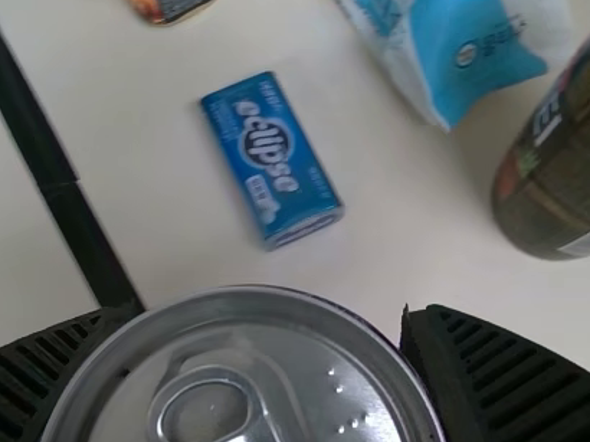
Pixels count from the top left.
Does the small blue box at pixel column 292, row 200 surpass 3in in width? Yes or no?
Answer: No.
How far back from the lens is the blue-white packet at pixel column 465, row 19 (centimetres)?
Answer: 23.9cm, roughly.
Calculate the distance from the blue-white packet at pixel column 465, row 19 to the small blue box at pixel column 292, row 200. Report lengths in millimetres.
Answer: Somewhere around 107mm.
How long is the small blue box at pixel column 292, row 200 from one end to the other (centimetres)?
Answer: It's about 8.0cm long.
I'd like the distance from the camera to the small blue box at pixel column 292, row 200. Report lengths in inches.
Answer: Close to 10.0in.
